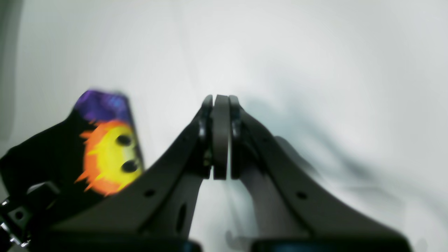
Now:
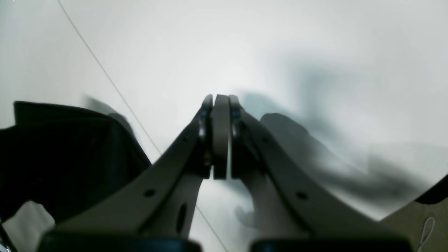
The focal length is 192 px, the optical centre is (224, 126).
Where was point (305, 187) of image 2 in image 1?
on the gripper
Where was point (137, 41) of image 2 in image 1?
[235, 57]
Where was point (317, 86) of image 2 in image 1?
[415, 180]
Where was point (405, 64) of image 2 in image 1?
out of view
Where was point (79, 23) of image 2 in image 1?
[175, 11]
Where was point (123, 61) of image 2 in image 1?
[212, 69]
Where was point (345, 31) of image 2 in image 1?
out of view
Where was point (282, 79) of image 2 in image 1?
[381, 157]
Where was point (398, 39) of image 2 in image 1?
out of view
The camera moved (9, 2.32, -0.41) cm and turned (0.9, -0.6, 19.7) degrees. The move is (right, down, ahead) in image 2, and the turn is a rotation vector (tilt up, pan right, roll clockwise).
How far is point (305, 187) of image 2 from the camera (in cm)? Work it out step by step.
Same point in image 1: it moves with the camera, so can't triangulate
Estimated depth ≈ 6.2 cm
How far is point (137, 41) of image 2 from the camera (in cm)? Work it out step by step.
Same point in image 1: (235, 57)
Lens distortion: small
Without the rotation = (235, 57) rotated by (-0.9, 0.6, -19.7) degrees = (214, 60)
Disparity in x = 214 - 137 = 77 px
Pixels from centre = 214 - 224 = -10 px
Depth = (focal length * move right - pixels from centre * move ahead) / disparity = (192 * 9 - (-10) * (-0.41)) / 77 = (1728 - 4.1) / 77 = 1723.9 / 77 = 22.4 cm
